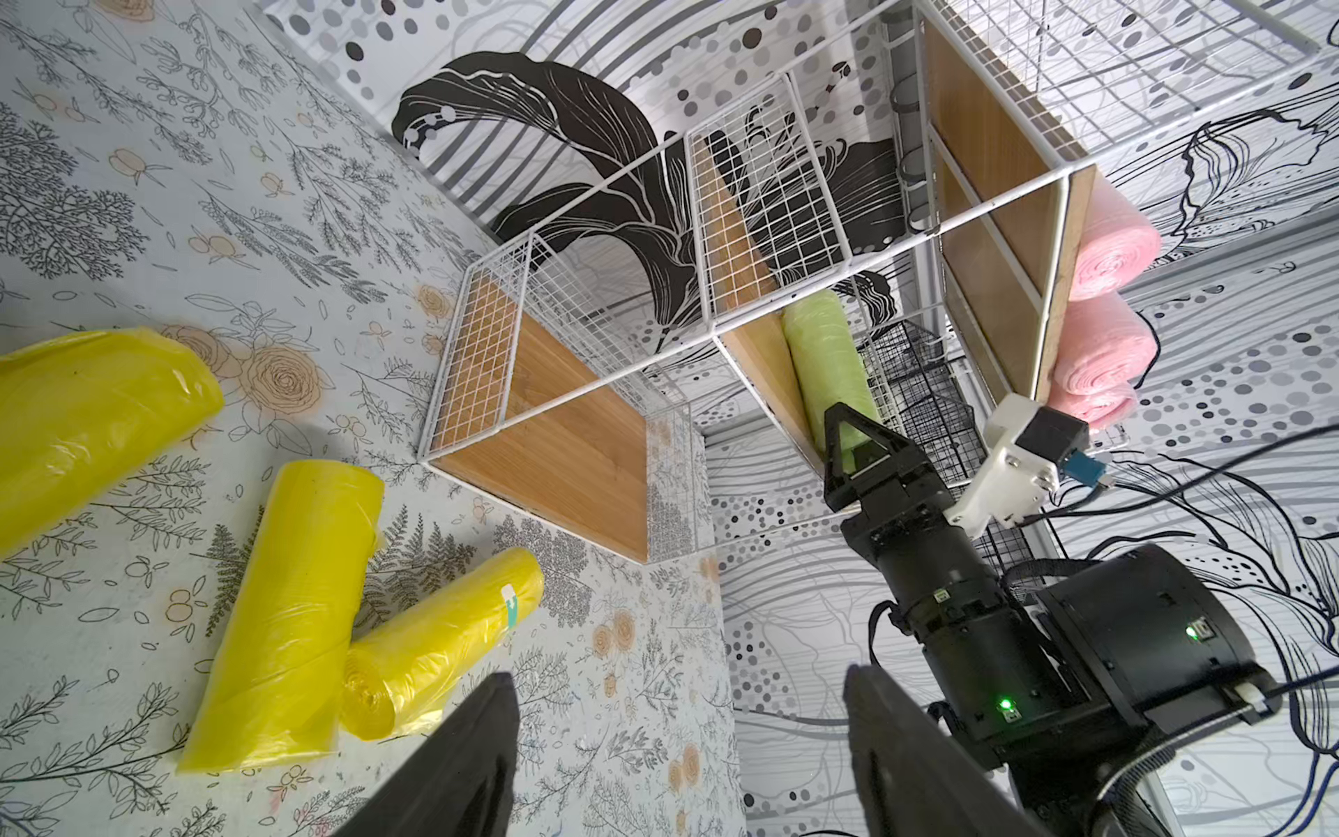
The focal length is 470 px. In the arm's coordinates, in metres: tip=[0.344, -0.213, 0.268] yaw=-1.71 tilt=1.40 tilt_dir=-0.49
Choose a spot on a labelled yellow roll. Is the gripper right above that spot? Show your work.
Labelled yellow roll: at (150, 396)
Going straight down, the gripper lands at: (99, 772)
Gap right in the picture: about -0.069 m (measured in the arm's xy plane; from this camera angle, the point appears right of the landing spot)
Gap up in the picture: about 0.110 m
Picture right, in the arm's axes = (cos(yaw), sin(yaw)) = (cos(-1.71), sin(-1.71)) = (-0.139, -0.990)
Picture up, in the arm's axes = (-sin(yaw), cos(yaw)) = (0.990, -0.139)
Move = gap right * picture right + gap up * picture up = -0.069 * (-0.139, -0.990) + 0.110 * (0.990, -0.139) = (0.118, 0.053) m
New position = tip + move = (0.344, -0.213) + (0.118, 0.053) = (0.462, -0.160) m
Distance to move = sqrt(0.118^2 + 0.053^2) = 0.129 m
Lined up (within 0.02 m)? 0.129 >= 0.02, so no
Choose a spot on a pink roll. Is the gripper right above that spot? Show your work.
Pink roll: at (1109, 347)
Going straight down, the gripper lands at: (99, 772)
Gap right in the picture: about 0.194 m
Gap up in the picture: about 0.192 m
Picture right, in the arm's axes = (cos(yaw), sin(yaw)) = (cos(-1.71), sin(-1.71)) = (-0.139, -0.990)
Picture up, in the arm's axes = (-sin(yaw), cos(yaw)) = (0.990, -0.139)
Move = gap right * picture right + gap up * picture up = 0.194 * (-0.139, -0.990) + 0.192 * (0.990, -0.139) = (0.163, -0.219) m
New position = tip + move = (0.344, -0.213) + (0.163, -0.219) = (0.507, -0.432) m
Distance to move = sqrt(0.163^2 + (-0.219)^2) = 0.273 m
Lined up (within 0.02 m)? 0.273 >= 0.02, so no
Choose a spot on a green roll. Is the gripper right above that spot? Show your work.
Green roll: at (830, 367)
Going straight down, the gripper lands at: (99, 772)
Gap right in the picture: about 0.205 m
Gap up in the picture: about 0.263 m
Picture right, in the arm's axes = (cos(yaw), sin(yaw)) = (cos(-1.71), sin(-1.71)) = (-0.139, -0.990)
Picture up, in the arm's axes = (-sin(yaw), cos(yaw)) = (0.990, -0.139)
Move = gap right * picture right + gap up * picture up = 0.205 * (-0.139, -0.990) + 0.263 * (0.990, -0.139) = (0.232, -0.240) m
New position = tip + move = (0.344, -0.213) + (0.232, -0.240) = (0.576, -0.453) m
Distance to move = sqrt(0.232^2 + (-0.240)^2) = 0.334 m
Lined up (within 0.02 m)? 0.334 >= 0.02, so no
